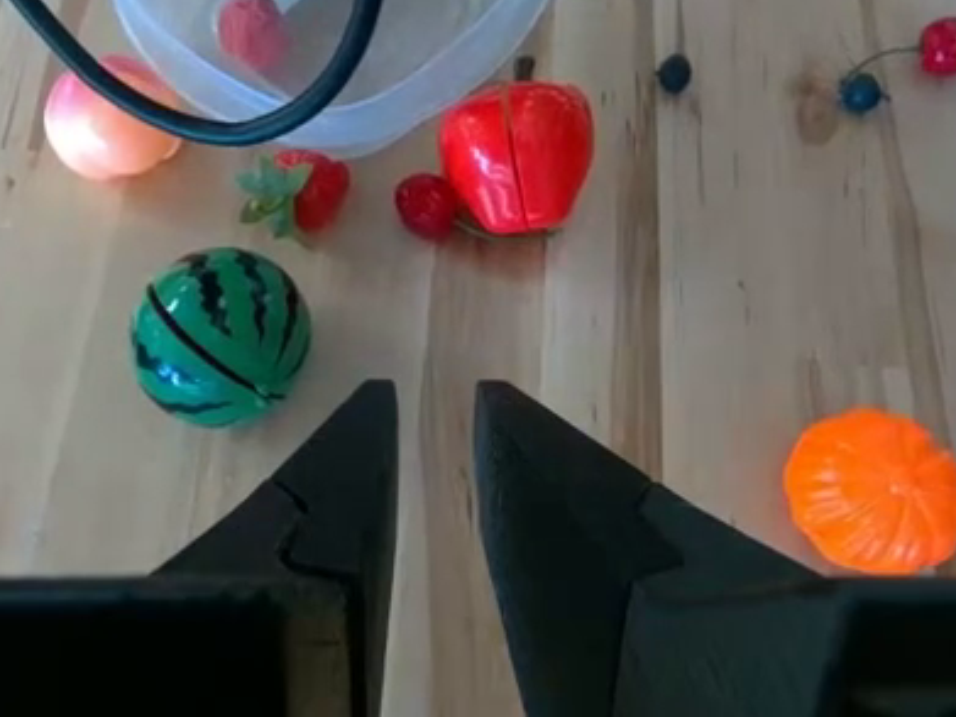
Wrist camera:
the peach-coloured ball seen at [108, 145] left or right of hand = left
the striped green ball seen at [221, 321] or the strawberry seen at [299, 182] nearest fingertips = the striped green ball
the red pepper seen at [514, 140] relative to gripper = right: 4 centimetres, up: 1 centimetre, forward: 19 centimetres
